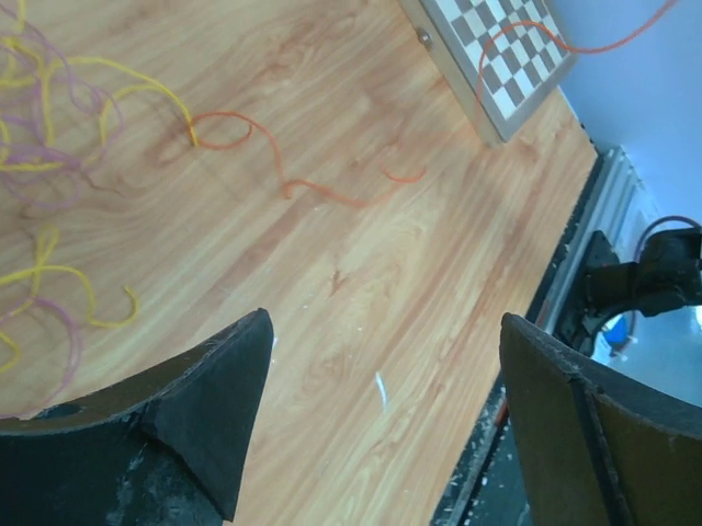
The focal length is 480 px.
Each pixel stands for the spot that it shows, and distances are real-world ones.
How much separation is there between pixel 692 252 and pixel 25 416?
1.971ft

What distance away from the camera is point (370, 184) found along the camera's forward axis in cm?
43.7

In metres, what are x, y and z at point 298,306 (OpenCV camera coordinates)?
(-0.040, 0.034, 0.371)

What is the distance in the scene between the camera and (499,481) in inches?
17.91

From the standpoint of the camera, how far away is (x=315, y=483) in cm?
35.0

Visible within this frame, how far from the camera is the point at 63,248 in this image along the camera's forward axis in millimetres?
291

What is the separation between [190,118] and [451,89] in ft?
1.010

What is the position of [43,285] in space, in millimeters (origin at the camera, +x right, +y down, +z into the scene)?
(-175, 13, 282)

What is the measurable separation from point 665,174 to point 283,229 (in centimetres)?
71.4

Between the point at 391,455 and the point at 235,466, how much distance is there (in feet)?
0.985

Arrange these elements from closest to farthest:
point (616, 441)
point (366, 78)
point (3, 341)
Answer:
1. point (616, 441)
2. point (3, 341)
3. point (366, 78)

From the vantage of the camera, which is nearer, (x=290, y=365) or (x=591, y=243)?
(x=290, y=365)

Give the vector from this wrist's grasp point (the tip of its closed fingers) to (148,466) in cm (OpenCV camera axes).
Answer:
(-4.2, 1.3, -7.3)

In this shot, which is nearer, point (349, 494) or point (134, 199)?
point (134, 199)

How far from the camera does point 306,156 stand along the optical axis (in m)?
0.403

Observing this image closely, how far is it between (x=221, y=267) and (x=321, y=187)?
11.4cm

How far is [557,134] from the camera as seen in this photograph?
2.154ft

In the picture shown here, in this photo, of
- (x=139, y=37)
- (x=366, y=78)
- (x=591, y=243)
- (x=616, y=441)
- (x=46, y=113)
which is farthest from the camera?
(x=591, y=243)

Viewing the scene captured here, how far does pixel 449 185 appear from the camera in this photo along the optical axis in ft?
1.637

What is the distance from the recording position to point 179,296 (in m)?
0.323

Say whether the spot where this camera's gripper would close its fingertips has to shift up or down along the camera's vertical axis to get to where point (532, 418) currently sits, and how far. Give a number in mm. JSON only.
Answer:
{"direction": "down", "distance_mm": 20}

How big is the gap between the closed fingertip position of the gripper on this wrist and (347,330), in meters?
0.247

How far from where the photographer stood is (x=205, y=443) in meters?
0.099

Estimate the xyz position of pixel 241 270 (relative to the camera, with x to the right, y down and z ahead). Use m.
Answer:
(-0.078, 0.005, 0.351)

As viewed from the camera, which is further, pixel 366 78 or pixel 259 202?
pixel 366 78

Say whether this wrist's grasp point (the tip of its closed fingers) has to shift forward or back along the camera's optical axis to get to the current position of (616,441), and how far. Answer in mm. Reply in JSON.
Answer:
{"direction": "back", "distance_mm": 76}
